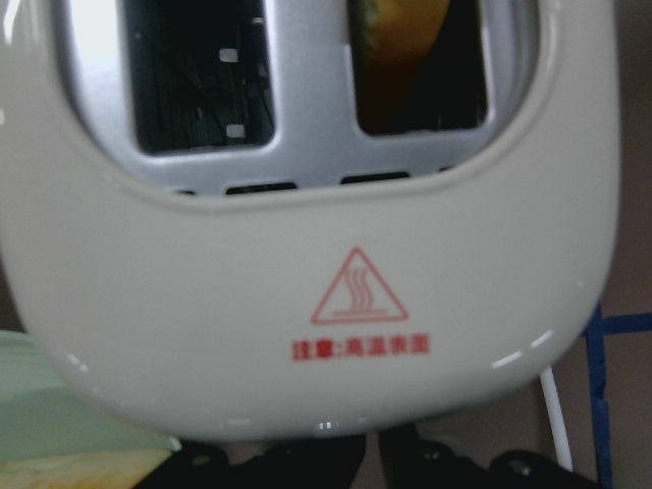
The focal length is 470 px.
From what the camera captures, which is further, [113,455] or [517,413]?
[517,413]

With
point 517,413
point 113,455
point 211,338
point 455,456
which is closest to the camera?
point 211,338

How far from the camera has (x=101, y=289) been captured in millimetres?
86

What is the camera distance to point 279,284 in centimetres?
8.6

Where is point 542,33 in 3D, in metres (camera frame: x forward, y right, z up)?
(0.089, 0.040, 0.039)

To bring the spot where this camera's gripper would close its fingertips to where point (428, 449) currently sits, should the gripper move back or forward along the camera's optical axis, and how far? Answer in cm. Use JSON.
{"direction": "back", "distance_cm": 4.6}

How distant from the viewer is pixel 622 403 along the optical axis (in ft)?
0.847

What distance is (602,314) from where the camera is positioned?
257mm

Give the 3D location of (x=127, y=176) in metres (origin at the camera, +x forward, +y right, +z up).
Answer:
(0.085, -0.037, 0.012)

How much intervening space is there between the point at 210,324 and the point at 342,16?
0.064 metres

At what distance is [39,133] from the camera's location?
0.084m

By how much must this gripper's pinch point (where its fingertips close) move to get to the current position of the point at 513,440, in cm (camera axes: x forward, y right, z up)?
(9.4, 8.8, -4.8)

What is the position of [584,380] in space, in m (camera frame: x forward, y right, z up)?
(0.257, 0.138, -0.076)

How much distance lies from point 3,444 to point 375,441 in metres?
0.187

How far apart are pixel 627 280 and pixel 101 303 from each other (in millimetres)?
267

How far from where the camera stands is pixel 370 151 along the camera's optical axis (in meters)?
0.091

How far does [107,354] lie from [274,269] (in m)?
0.035

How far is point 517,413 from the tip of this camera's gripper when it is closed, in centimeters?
13.4

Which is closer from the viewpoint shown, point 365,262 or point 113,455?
point 365,262

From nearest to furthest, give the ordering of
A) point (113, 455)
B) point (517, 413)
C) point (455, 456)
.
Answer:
point (455, 456) < point (113, 455) < point (517, 413)

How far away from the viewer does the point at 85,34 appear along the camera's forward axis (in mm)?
87

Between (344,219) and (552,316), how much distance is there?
0.148 feet

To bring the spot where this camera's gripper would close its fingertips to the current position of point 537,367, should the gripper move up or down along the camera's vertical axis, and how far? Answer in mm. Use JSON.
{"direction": "up", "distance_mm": 35}

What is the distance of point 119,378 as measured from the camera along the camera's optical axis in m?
0.088

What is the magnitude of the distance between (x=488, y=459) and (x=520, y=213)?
0.210 m

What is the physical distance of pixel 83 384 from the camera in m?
0.090

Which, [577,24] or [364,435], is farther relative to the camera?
[364,435]
